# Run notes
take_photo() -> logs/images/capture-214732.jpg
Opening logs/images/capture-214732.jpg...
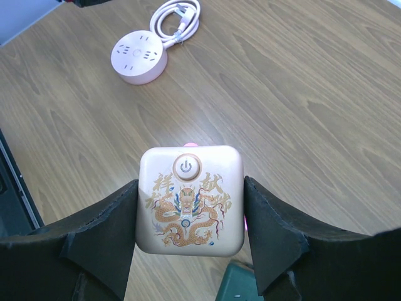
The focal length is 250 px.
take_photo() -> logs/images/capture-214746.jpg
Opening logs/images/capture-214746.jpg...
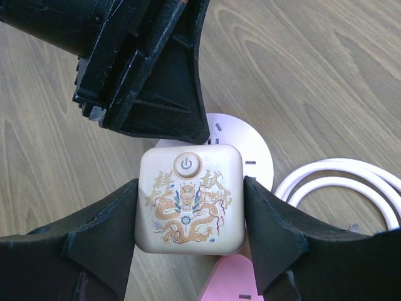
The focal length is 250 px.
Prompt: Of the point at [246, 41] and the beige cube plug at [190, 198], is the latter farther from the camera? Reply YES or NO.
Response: NO

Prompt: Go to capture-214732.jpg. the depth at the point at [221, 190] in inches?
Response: The point at [221, 190] appears at a camera distance of 5.0 inches.

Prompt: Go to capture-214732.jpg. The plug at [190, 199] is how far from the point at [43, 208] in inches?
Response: The vector from the point at [43, 208] to the plug at [190, 199] has a length of 15.7 inches.

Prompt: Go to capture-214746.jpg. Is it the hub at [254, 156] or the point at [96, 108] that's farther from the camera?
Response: Looking at the hub at [254, 156] and the point at [96, 108], the one further back is the hub at [254, 156].

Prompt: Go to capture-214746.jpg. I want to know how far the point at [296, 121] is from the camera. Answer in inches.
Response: Seen from the camera, the point at [296, 121] lies at a depth of 8.9 inches.

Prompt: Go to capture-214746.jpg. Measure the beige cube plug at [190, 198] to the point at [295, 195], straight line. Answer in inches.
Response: Measured point to point, the beige cube plug at [190, 198] and the point at [295, 195] are 4.2 inches apart.

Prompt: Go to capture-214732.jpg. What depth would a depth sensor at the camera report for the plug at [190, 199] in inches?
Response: The distance between the lens and the plug at [190, 199] is 5.1 inches.

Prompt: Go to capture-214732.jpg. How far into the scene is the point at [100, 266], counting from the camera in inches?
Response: The distance between the lens and the point at [100, 266] is 3.5 inches.

